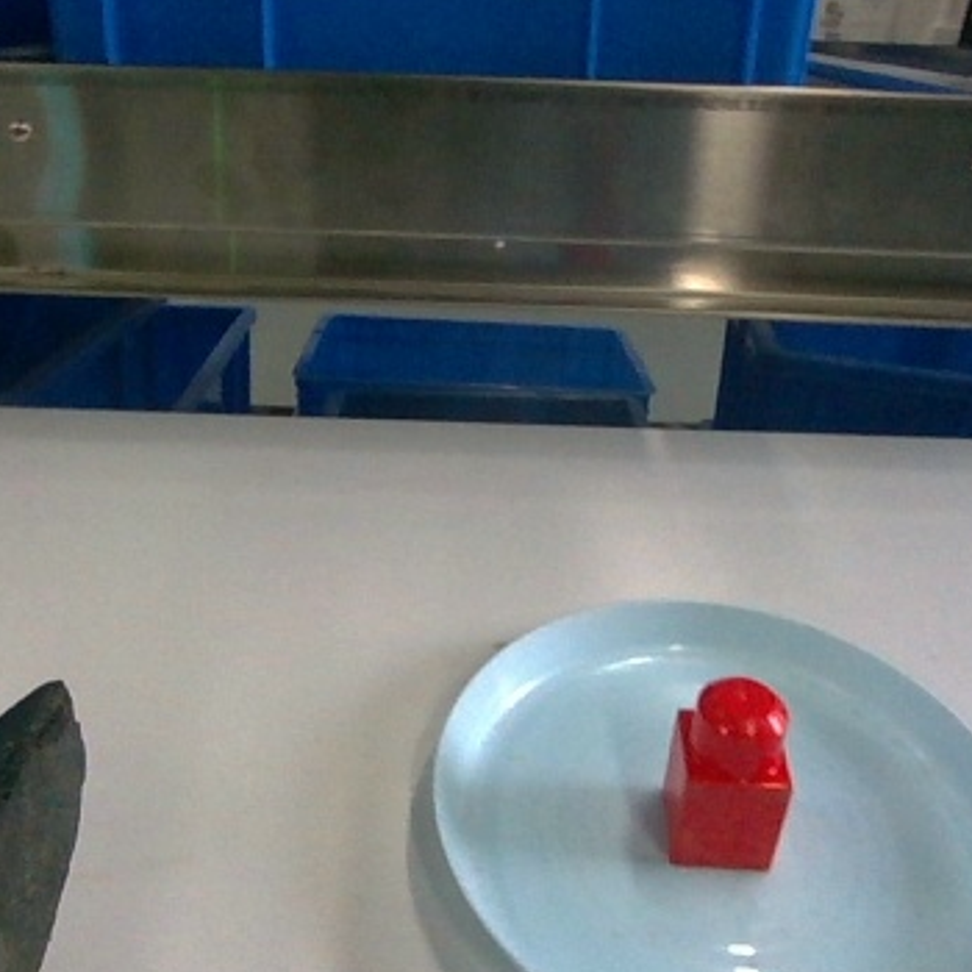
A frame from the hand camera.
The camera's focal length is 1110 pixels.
[INFO] axial distance tip to the pale blue plate at (648, 951): 126 mm
[INFO] Cam view up-or-down from the gripper axis for the red block at (729, 776): Down
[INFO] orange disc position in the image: Not in the image
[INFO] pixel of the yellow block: Not in view
